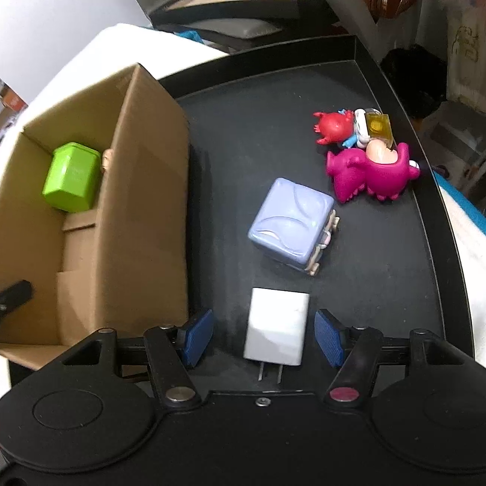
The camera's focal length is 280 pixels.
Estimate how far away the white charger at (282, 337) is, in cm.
18.2
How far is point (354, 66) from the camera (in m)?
0.233
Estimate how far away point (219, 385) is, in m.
0.184
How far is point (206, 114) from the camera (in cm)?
25.0
